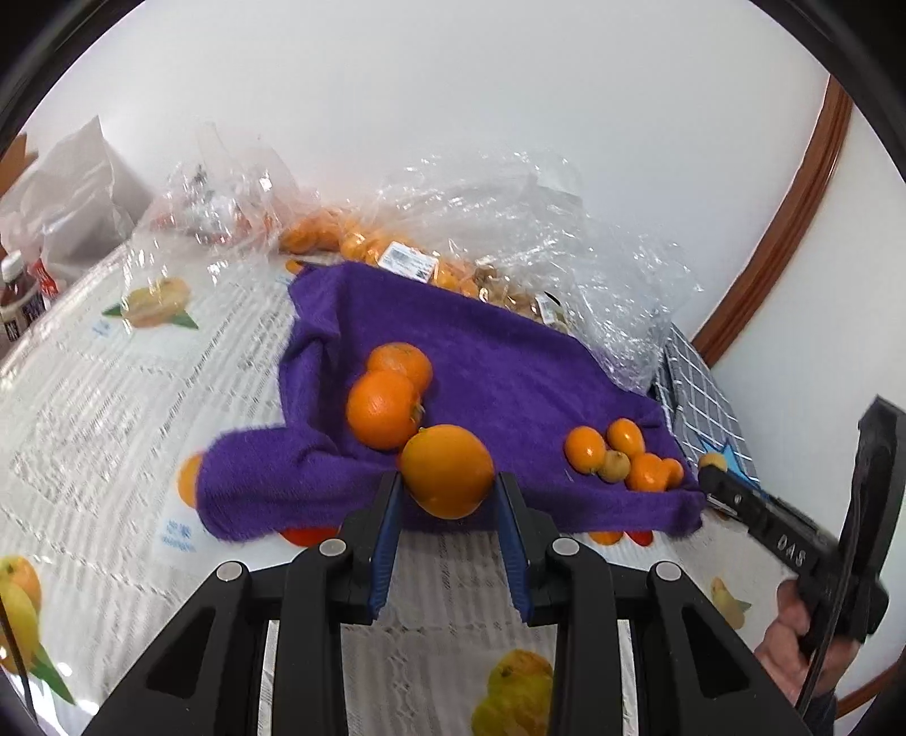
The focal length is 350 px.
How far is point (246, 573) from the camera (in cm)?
6.4
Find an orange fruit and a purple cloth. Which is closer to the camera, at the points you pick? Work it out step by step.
Orange fruit: pixel (445, 463), depth ≈ 11.3 cm
Purple cloth: pixel (511, 379), depth ≈ 30.5 cm
Compare the depths: 11.3 < 30.5
Closer: orange fruit
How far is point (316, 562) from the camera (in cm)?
7.0
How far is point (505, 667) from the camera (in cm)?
12.5
